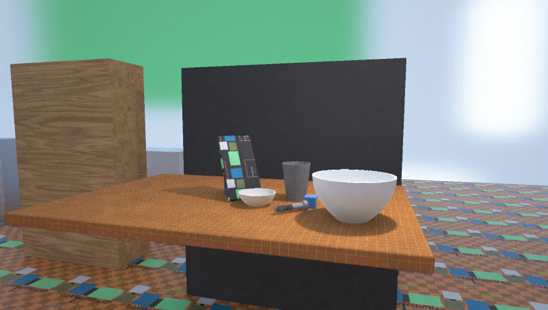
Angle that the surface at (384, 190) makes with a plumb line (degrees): 11°
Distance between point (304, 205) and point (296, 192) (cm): 9.4 cm
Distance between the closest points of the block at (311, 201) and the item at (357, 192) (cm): 4.3 cm
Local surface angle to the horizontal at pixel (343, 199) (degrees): 69°
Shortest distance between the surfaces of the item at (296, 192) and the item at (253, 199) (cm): 4.2 cm
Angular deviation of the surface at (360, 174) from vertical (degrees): 6°
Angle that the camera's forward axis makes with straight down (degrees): 84°
